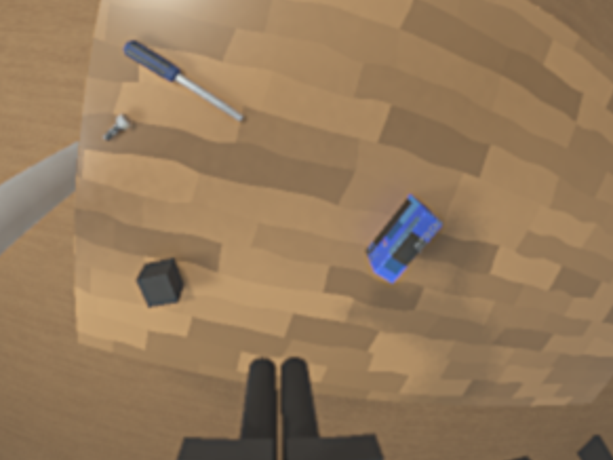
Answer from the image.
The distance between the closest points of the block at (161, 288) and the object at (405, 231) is 194 millimetres.
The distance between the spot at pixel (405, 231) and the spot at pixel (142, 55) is 278 millimetres.
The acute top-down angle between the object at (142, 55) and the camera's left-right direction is 38 degrees.
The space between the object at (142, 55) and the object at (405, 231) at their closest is 174 millimetres.
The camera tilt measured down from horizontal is 64 degrees.
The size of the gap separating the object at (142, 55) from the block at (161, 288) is 156 millimetres.
